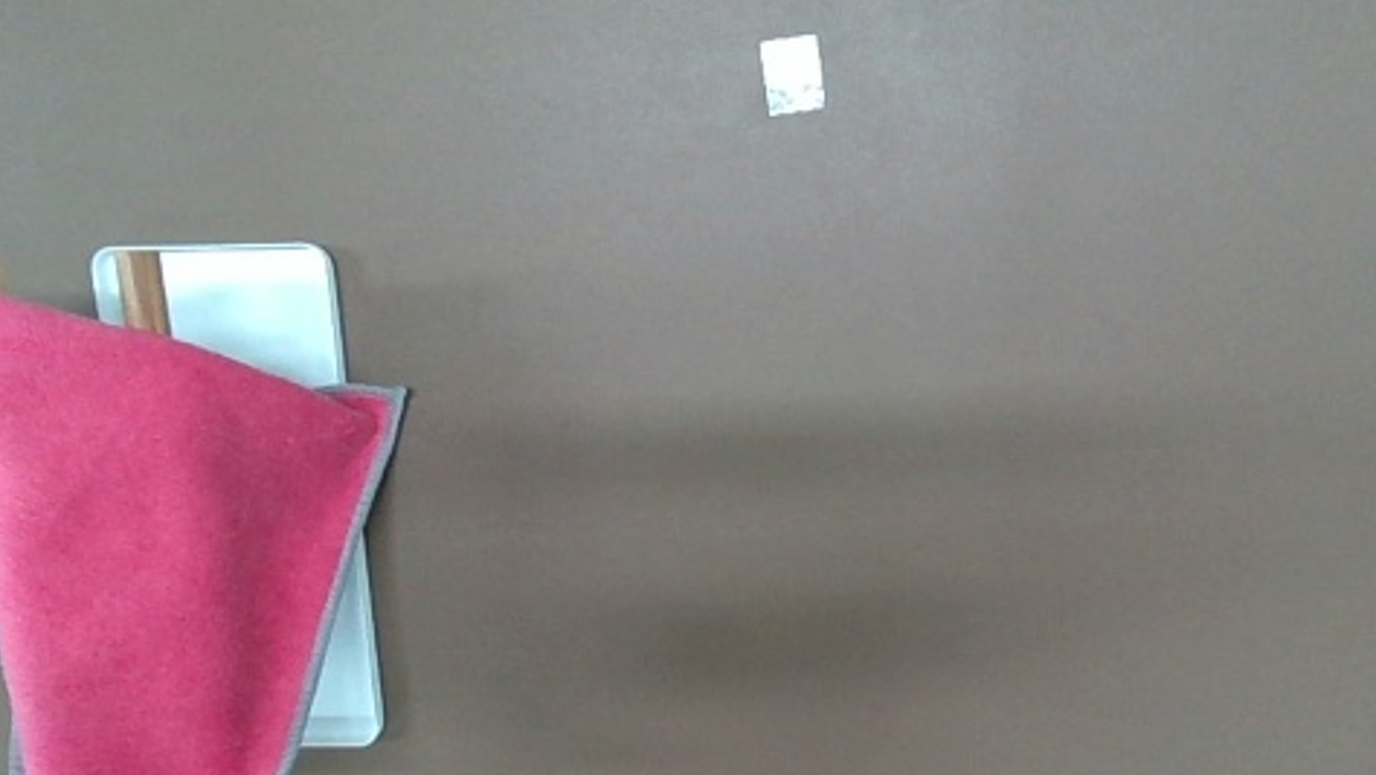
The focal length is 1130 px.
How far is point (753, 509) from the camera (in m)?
0.526
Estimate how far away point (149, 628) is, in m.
0.420
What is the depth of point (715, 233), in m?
0.498
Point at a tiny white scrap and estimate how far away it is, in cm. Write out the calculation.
Pixel: (793, 74)
Edges: (788, 39), (797, 114)
Apparent span = sqrt((797 - 788)^2 + (114 - 39)^2) = 76 px
Real span: about 3.1 cm
Depth = focal length * real span / apparent span = 1130 * 3.1 / 76 = 46.1 cm
